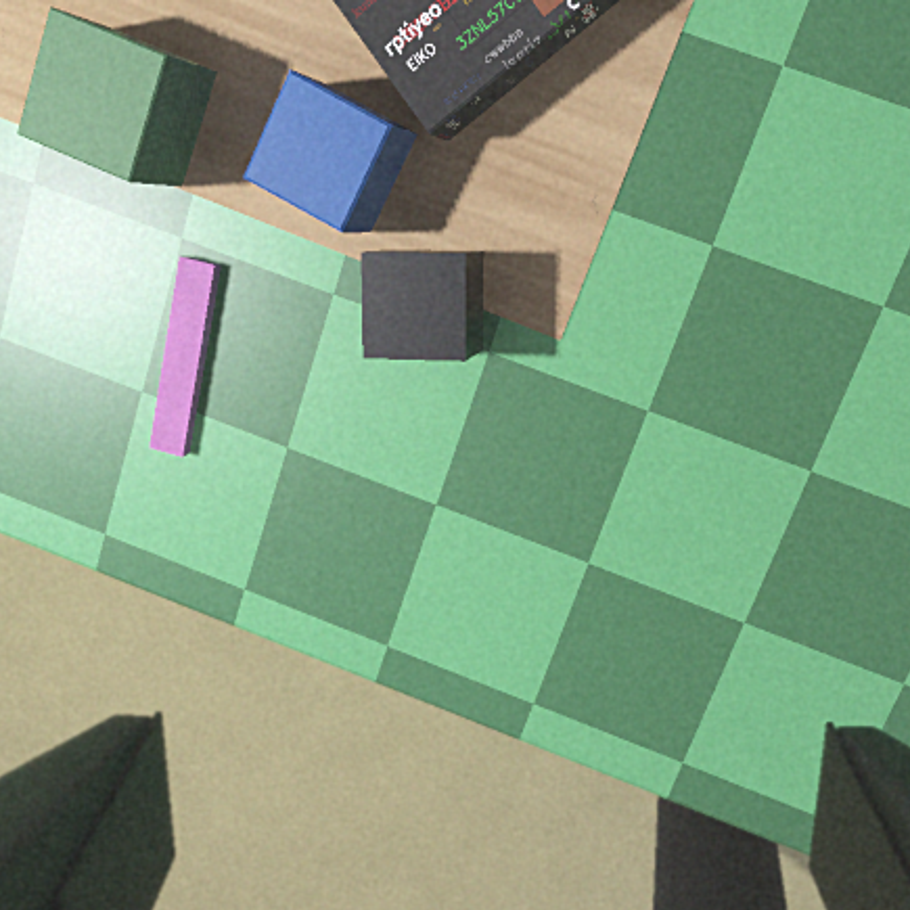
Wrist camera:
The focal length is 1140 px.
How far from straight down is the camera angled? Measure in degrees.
16
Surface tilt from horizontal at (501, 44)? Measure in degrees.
0
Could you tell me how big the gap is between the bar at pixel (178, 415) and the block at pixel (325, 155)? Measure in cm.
3
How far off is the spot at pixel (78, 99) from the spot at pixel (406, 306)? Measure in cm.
10
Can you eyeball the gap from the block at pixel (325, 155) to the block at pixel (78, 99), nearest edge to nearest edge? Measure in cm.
3
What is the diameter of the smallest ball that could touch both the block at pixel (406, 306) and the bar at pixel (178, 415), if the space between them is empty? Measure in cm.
5
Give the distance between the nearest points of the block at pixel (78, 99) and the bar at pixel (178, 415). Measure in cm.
2
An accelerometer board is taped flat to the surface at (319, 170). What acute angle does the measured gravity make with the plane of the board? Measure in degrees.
90
